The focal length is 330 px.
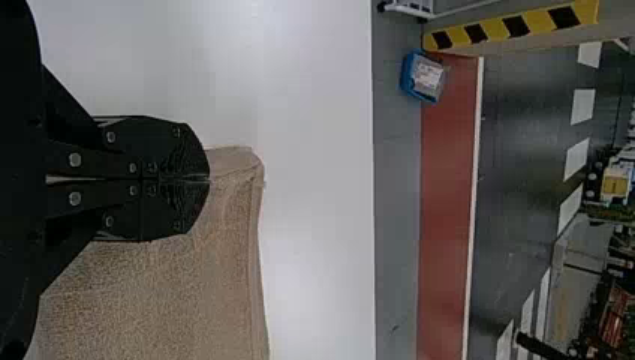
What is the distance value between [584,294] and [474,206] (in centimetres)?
761.9

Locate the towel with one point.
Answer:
[163,299]

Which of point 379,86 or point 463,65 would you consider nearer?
point 379,86

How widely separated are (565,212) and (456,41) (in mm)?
5716

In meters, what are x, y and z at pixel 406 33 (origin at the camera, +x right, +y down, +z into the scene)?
(0.496, -0.807, 1.800)

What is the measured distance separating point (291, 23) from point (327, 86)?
0.242 ft

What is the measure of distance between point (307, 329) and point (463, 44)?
1866 millimetres

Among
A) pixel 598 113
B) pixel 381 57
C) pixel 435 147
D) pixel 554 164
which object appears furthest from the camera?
pixel 598 113

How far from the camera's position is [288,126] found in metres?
0.33

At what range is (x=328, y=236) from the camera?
38.9 cm

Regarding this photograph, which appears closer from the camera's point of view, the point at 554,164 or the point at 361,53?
the point at 361,53

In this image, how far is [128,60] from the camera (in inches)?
9.10

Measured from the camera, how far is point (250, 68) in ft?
0.96

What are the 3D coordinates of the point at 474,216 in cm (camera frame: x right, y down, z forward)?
(136.5, 33.3, 282.2)

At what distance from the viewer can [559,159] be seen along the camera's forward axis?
496.7cm

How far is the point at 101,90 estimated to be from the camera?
22.4 centimetres

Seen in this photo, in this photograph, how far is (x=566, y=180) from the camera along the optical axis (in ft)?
18.30

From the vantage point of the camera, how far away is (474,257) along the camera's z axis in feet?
9.67
